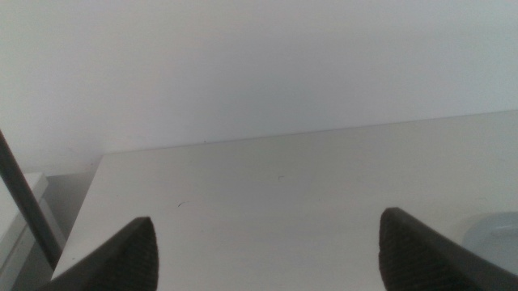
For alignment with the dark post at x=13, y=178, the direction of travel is left.
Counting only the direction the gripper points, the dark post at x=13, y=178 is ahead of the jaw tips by 0.263 m.
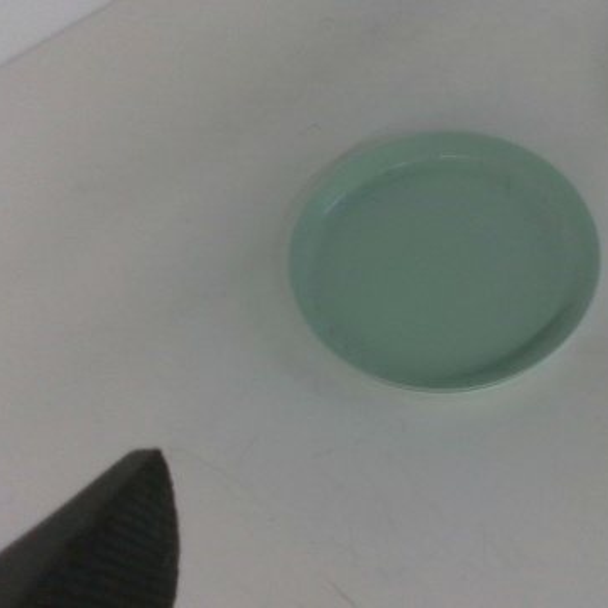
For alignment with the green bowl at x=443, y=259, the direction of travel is right.
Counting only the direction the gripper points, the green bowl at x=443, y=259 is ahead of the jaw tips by 0.359 m.
